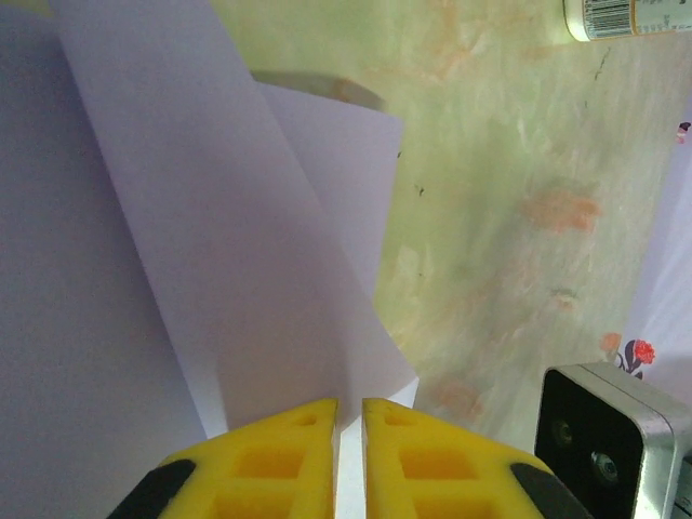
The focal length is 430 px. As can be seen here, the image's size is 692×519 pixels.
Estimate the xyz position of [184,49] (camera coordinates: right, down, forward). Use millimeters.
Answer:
(-24, -31, 63)

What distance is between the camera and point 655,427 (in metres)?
0.113

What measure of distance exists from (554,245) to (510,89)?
0.377ft

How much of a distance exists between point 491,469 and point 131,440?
2.53 inches

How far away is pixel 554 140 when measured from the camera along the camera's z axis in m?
0.207

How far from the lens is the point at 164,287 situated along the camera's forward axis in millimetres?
72

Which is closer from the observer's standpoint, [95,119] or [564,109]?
[95,119]

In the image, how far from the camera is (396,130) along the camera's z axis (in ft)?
0.372

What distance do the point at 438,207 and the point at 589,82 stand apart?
15.4 centimetres

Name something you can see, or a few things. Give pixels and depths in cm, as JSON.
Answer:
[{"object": "folded paper", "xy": [238, 269], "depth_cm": 7.2}]

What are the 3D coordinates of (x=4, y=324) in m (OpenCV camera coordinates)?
(-0.049, 0.010, 0.061)

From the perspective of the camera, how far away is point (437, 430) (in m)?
0.073

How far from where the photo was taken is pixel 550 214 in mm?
228

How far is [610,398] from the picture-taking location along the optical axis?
0.410 feet

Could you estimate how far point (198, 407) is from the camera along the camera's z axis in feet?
0.271

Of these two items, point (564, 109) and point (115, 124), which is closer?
point (115, 124)

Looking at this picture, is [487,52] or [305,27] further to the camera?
[487,52]

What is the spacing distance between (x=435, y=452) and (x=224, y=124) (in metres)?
0.063
